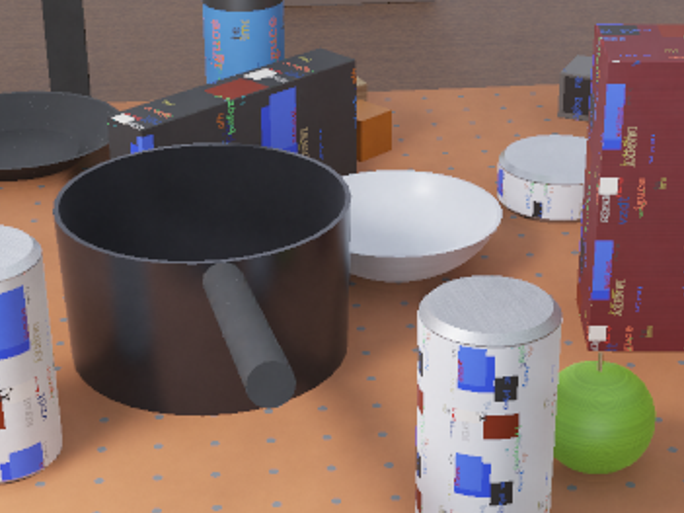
Prompt: How far does the camera sit from the spot at 16,252, in cm?
Response: approximately 79.3 cm

Prompt: Find the distance between the can seen at 486,414 and the camera. In cm, please.
Response: approximately 72.6 cm

Prompt: how far apart the can seen at 486,414 and the spot at 355,207
In cm, please.
Response: approximately 38.7 cm

Prompt: Which is farther from the spot the photo was taken from, the spot at 230,268 or the spot at 470,330?
Response: the spot at 230,268

